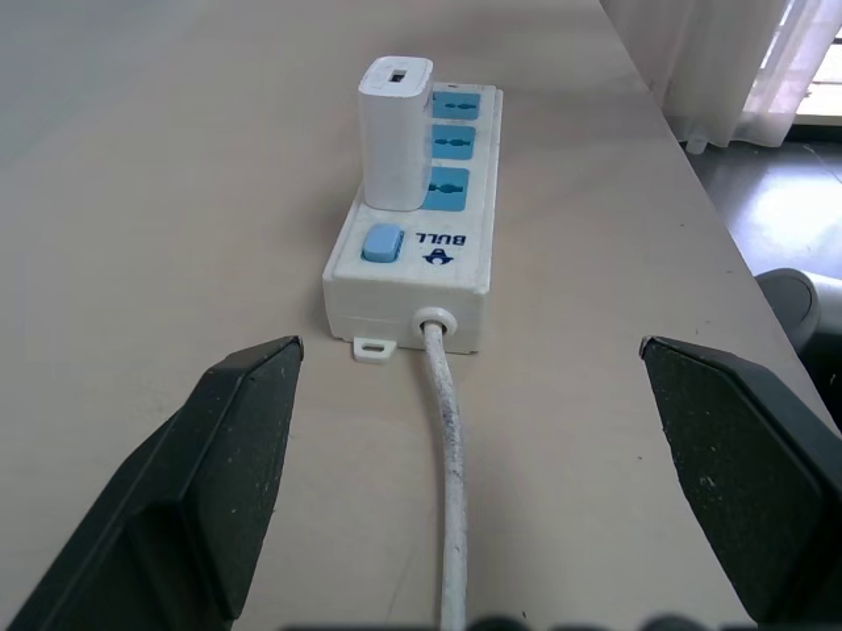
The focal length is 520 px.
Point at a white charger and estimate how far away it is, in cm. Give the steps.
Position in the image: (396, 86)
Opposite edges: (393, 209), (395, 57)
Span in pixels = sqrt((395 - 393)^2 + (209 - 57)^2) = 152 px
Real span ≈ 5.3 cm
Distance = focal length * real span / span in pixels = 520 * 5.3 / 152 = 18.1 cm
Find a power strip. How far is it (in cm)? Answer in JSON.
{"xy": [401, 270], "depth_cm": 17.4}
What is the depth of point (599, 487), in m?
0.16
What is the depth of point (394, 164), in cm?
18.2
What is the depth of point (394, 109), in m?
0.17
